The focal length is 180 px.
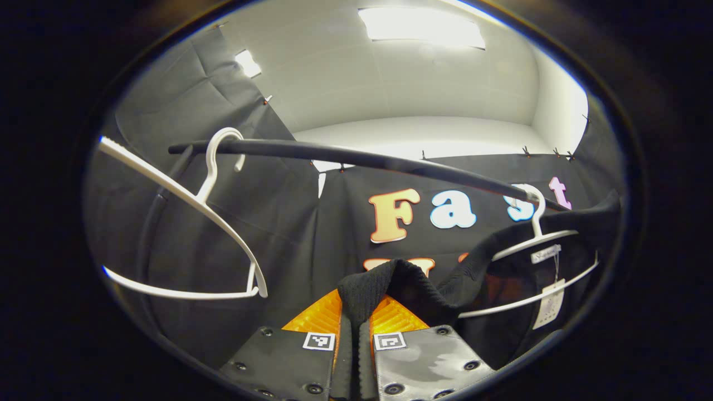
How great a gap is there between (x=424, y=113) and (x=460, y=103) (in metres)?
0.517

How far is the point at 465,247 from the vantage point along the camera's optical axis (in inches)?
25.17

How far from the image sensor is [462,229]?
68.9 centimetres

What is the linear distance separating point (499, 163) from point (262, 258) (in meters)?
1.360

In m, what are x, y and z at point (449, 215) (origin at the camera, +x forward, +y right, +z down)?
(0.745, 0.439, 0.066)

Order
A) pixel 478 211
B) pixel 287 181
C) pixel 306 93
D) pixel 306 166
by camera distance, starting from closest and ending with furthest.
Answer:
pixel 478 211 → pixel 287 181 → pixel 306 166 → pixel 306 93

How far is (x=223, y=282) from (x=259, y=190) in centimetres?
42.7

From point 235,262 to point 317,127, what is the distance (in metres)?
2.158

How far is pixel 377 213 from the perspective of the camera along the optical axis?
2.940 ft

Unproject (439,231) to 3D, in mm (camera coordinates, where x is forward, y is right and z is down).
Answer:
(726, 375, 145)

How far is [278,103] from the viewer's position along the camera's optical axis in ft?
5.528

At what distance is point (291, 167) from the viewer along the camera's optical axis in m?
0.888

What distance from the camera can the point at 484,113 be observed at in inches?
61.98

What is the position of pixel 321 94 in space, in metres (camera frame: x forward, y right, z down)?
(1.632, -0.385, -1.385)

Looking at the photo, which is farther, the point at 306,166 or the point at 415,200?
the point at 306,166

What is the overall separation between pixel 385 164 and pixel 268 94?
221.1 cm

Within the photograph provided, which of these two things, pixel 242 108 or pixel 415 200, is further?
pixel 415 200

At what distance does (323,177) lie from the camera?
1195mm

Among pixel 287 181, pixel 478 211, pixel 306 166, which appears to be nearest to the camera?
pixel 478 211

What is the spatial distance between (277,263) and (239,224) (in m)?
0.252

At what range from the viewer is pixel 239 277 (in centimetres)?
46.8

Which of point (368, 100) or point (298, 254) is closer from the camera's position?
point (298, 254)

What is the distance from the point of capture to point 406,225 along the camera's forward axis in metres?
0.808
